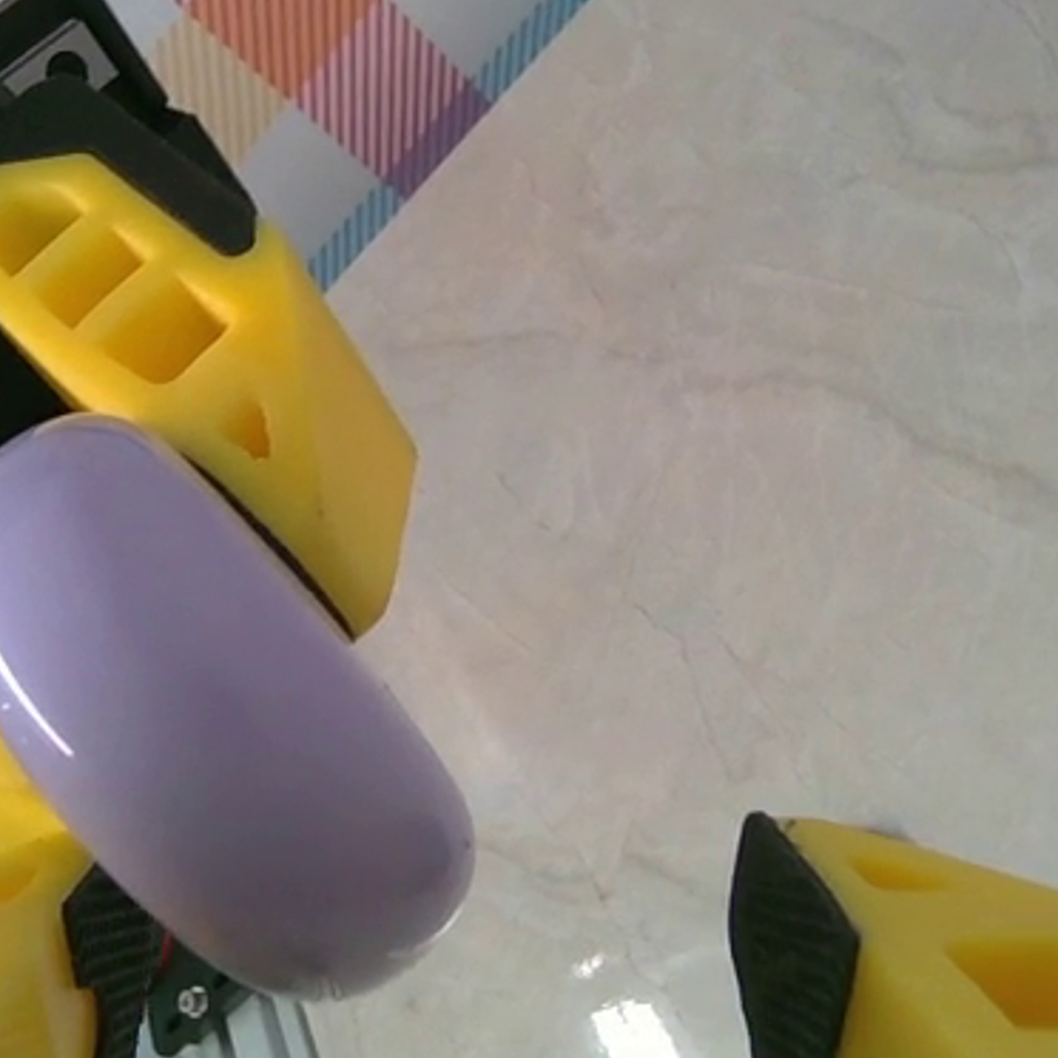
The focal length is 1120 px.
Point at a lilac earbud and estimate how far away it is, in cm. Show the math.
Position in the image: (172, 689)
Endpoints: (65, 818), (320, 612)
Apparent size = sqrt((320 - 65)^2 + (818 - 612)^2) = 328 px
True size: about 2.2 cm
Distance = focal length * true size / apparent size = 1120 * 2.2 / 328 = 7.5 cm
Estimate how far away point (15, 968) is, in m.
0.067
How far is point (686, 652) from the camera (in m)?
0.440
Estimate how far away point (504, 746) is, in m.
0.477
